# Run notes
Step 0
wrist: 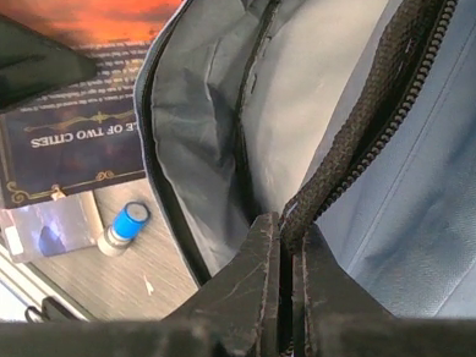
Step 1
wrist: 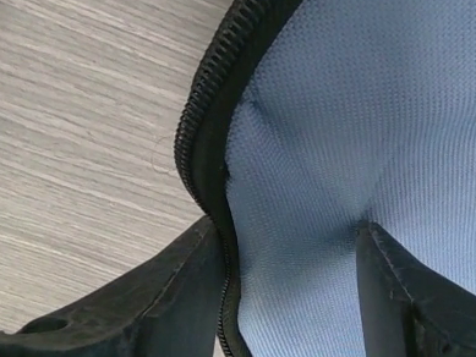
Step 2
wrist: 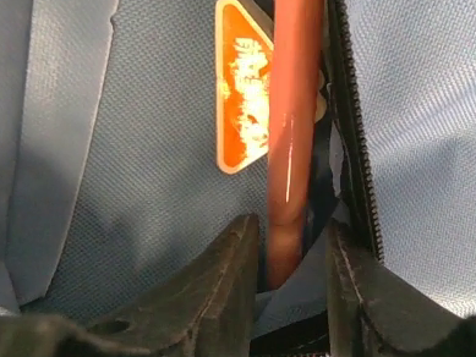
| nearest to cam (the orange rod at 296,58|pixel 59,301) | The orange rod at 296,58. |
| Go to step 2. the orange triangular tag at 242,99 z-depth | 13.6 cm. |
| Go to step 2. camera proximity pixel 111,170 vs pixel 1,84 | Pixel 1,84. |
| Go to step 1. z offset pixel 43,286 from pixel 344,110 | 12.2 cm. |
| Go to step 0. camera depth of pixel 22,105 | 34.7 cm. |
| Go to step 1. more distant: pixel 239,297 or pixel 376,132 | Pixel 239,297. |
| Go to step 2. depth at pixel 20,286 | 15.4 cm. |
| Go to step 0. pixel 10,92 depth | 33.9 cm. |
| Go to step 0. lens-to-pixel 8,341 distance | 3.6 cm. |
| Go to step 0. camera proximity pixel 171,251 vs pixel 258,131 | Pixel 258,131. |
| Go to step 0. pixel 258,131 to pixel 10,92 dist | 17.7 cm. |
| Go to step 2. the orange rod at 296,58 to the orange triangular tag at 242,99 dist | 2.4 cm. |
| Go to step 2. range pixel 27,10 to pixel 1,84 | 1.8 cm. |
